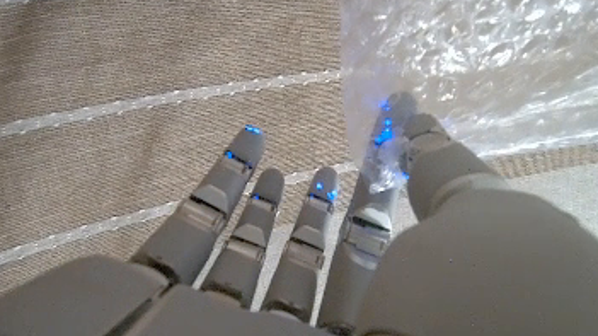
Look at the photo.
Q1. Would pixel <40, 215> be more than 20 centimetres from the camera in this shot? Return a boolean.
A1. True

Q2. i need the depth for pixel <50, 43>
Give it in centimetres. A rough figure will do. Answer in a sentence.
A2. In camera coordinates, pixel <50, 43> has a depth of 40 centimetres.

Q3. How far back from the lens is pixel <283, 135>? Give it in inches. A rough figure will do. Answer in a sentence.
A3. The camera is separated from pixel <283, 135> by 19 inches.

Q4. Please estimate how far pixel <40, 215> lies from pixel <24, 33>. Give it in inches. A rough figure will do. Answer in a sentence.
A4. The distance from pixel <40, 215> to pixel <24, 33> is 6 inches.

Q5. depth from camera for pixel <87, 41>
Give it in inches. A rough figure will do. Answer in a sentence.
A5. Seen from the camera, pixel <87, 41> lies at a depth of 16 inches.

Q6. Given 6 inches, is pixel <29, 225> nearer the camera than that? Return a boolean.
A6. False

